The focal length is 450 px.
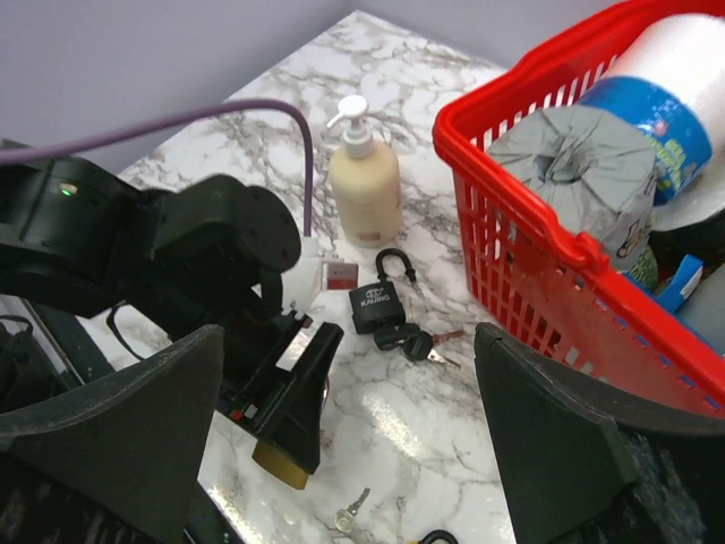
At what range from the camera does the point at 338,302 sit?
524mm

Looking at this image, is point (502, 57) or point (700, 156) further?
point (502, 57)

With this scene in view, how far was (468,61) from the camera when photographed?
0.732 m

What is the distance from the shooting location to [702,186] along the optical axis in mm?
362

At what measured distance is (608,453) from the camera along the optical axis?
6.8 cm

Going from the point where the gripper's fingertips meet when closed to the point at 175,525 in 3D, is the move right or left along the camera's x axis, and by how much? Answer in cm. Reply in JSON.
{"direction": "left", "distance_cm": 4.1}

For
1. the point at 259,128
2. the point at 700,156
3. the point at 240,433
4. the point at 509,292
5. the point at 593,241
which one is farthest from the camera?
the point at 259,128

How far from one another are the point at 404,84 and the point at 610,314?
56.2 centimetres

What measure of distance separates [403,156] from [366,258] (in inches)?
7.00

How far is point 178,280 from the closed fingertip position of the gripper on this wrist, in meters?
0.159

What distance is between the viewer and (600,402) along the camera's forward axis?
8.0 centimetres

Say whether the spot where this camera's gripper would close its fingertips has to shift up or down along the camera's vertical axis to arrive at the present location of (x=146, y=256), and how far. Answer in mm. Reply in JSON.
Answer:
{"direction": "up", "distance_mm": 30}

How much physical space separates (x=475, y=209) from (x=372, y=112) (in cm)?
40.0

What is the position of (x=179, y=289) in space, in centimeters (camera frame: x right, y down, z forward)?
(-11.6, 0.9, 27.7)

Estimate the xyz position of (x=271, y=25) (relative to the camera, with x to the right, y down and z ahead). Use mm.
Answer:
(-167, -440, 780)

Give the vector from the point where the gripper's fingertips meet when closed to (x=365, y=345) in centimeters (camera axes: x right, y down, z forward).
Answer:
(0.6, 5.8, 34.3)

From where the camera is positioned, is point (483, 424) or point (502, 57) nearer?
point (483, 424)

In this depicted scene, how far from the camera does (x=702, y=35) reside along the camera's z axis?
313mm

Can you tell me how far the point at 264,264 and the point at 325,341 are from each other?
0.110 metres

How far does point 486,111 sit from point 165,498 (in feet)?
1.049

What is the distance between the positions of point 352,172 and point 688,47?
291 mm

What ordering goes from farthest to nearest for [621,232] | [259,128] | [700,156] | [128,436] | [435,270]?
1. [259,128]
2. [435,270]
3. [700,156]
4. [621,232]
5. [128,436]

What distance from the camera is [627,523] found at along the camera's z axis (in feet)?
0.220

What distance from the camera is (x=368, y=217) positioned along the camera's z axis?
50.0 cm

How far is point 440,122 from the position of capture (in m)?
0.313

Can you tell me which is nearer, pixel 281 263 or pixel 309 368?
pixel 281 263

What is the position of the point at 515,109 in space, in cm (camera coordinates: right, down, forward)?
(11.9, -13.0, 34.9)
